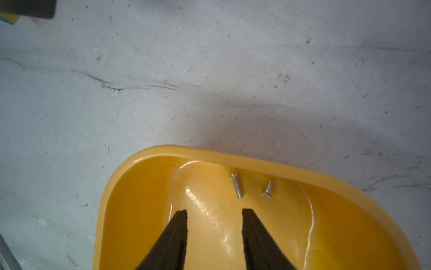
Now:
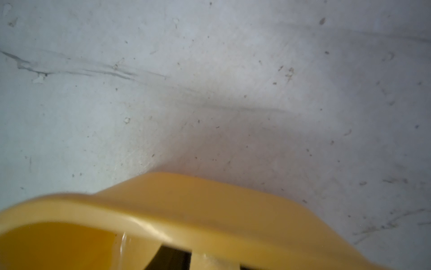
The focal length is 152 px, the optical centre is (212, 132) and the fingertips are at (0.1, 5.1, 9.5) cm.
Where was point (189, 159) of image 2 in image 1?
[216, 142]
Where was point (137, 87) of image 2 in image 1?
[179, 95]
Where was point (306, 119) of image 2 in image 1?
[300, 110]
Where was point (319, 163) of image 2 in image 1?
[311, 142]
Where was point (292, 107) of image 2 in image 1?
[289, 102]
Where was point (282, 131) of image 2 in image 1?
[282, 120]
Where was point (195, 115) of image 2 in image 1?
[219, 112]
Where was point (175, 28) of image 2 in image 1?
[204, 53]
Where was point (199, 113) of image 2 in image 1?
[222, 110]
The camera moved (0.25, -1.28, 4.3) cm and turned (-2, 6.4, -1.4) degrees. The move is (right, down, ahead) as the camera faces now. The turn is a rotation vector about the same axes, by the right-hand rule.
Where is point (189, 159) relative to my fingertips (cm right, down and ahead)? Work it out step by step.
Same point in image 1: (216, 142)
Lens distortion: small
With the camera's turn undone = (216, 142) rotated by (2, -6.4, 1.4) degrees = (199, 137)
Shift in y = 137 − 159 = -22 px
Pixels from centre = 137 − 132 = 5 px
Depth = (focal length × move down − pixels from centre × move ahead) ÷ shift = (152 × (-1.28) − 5 × 4.3) ÷ (-22) = (-194.56 − 21.5) ÷ (-22) = -216.06 ÷ (-22) = 9.8 cm
Right of the camera = (x − centre x) × depth ÷ focal length = (189 − 212) × 9.8 ÷ 152 = -1.5 cm
Down from the camera = (y − centre y) × depth ÷ focal length = (159 − 132) × 9.8 ÷ 152 = 1.7 cm
Offset = (right, down, depth) − fingertips = (-1.5, 1.7, 9.8) − (0.1, 5.1, 9.5) = (-1.6, -3.4, 0.3) cm
Would closing now pinch that exact spot? no
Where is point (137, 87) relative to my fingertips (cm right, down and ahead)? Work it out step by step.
Same point in image 1: (179, 95)
Lens distortion: small
With the camera's turn undone = (179, 95) rotated by (2, -6.4, 1.4) degrees = (161, 87)
Shift in x = 161 − 137 = 24 px
Pixels from centre = 161 − 212 = -51 px
Depth = (focal length × move right − pixels from centre × move ahead) ÷ shift = (152 × 0.25 − (-51) × 4.3) ÷ 24 = (38 − (-219.3)) ÷ 24 = 257.3 ÷ 24 = 10.7 cm
Right of the camera ≈ -5.3 cm
Down from the camera ≈ -3.0 cm
Offset = (right, down, depth) − fingertips = (-5.3, -3.0, 10.7) − (0.1, 5.1, 9.5) = (-5.4, -8.1, 1.2) cm
Would closing now pinch that exact spot? no
